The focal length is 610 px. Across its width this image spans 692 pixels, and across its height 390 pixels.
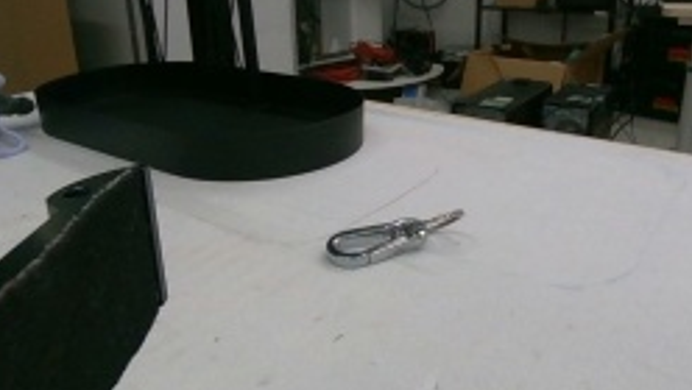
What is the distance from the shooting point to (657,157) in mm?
385

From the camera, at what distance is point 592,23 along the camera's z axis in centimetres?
291.6

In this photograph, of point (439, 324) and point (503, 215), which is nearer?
point (439, 324)

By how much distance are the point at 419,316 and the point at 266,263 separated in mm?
79

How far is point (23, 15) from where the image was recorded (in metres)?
1.913

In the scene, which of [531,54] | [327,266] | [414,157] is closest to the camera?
[327,266]

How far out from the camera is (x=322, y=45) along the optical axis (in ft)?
10.706

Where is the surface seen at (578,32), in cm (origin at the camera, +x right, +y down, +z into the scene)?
(118.5, -82.9, 296.9)

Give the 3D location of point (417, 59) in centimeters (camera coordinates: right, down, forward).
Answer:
(39.0, -73.5, 324.1)

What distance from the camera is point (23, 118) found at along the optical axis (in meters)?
0.537

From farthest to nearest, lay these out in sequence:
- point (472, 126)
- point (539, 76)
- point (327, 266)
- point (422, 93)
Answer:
1. point (422, 93)
2. point (539, 76)
3. point (472, 126)
4. point (327, 266)

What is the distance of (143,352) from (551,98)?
172.5 centimetres

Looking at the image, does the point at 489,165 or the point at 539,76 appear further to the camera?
the point at 539,76

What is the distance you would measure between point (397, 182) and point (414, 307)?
0.133 metres

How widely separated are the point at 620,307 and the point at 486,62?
2.566 meters

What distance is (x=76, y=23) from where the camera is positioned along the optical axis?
7.899 ft

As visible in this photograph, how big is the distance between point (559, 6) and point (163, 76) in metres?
2.625

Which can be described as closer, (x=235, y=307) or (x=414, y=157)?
(x=235, y=307)

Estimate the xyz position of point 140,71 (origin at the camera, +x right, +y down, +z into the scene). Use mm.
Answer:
(-196, -120, 586)

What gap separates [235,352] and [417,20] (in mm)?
3559

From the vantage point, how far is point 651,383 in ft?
0.636

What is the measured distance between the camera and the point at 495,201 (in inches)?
13.08

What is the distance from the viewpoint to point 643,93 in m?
2.627
